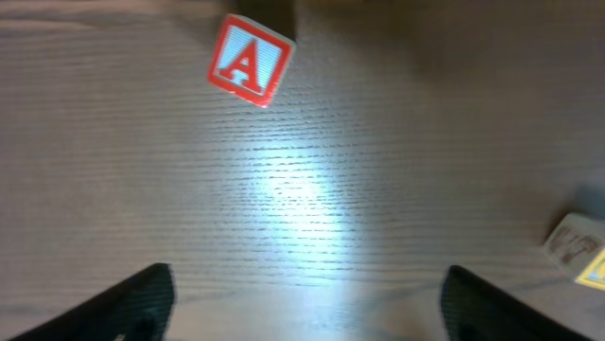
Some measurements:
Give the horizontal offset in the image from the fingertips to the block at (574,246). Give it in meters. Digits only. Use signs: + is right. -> 0.162
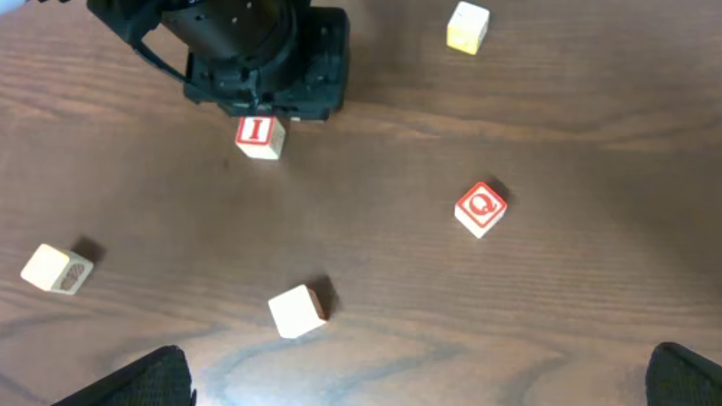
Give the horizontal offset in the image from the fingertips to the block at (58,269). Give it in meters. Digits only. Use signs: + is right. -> -0.288
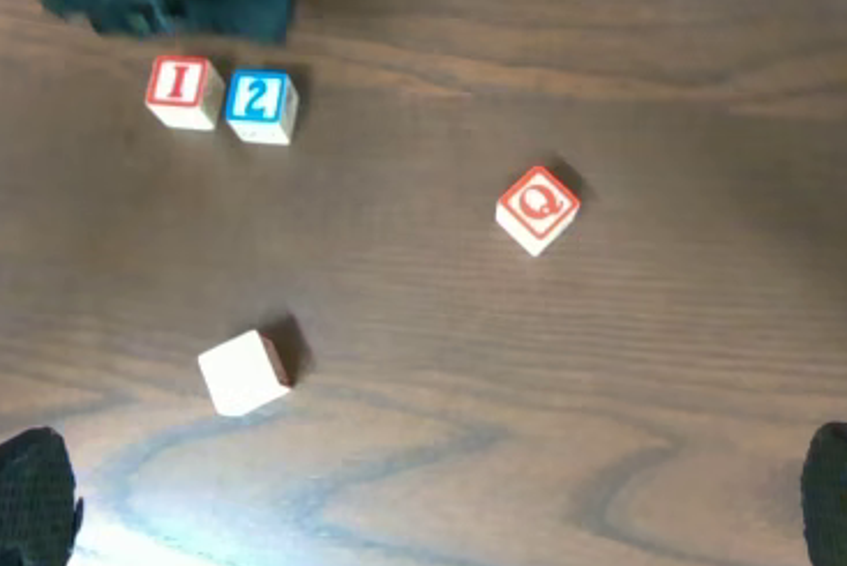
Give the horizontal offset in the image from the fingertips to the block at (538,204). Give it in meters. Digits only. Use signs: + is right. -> 0.054
